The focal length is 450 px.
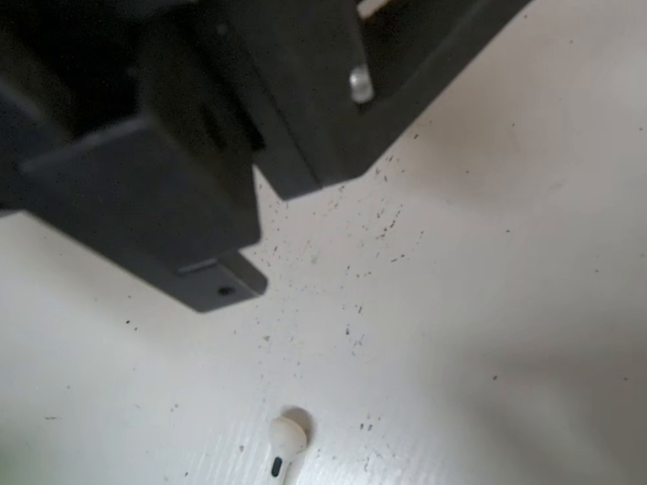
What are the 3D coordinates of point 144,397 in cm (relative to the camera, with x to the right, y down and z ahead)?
(-8.2, 6.9, 21.5)

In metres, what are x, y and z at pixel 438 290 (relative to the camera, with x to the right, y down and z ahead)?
(0.045, 0.018, 0.166)

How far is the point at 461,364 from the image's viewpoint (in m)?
0.156

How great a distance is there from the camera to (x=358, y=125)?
81 mm

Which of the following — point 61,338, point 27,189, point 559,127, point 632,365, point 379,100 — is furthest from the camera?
point 61,338

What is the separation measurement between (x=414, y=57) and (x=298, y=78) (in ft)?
0.080

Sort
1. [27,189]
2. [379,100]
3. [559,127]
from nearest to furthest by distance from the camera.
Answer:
[27,189]
[379,100]
[559,127]

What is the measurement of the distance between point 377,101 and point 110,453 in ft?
0.693

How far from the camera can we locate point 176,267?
7.1 cm

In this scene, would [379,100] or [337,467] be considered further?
[337,467]

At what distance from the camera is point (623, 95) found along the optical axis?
5.98 inches

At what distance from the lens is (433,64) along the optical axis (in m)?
0.079

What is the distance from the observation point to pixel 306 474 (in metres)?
0.173

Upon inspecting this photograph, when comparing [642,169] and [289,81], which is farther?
[642,169]

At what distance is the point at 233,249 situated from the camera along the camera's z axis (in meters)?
0.069

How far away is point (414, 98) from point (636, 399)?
0.395 ft

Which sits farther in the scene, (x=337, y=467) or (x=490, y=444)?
(x=337, y=467)

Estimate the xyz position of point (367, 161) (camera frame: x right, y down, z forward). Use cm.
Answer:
(0.9, -1.4, 8.8)

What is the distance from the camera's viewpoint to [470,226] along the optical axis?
6.51 inches

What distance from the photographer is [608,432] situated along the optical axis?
0.432ft

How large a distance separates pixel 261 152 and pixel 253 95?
0.011m

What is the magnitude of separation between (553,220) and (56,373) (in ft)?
0.812

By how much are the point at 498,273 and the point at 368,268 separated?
5.0cm
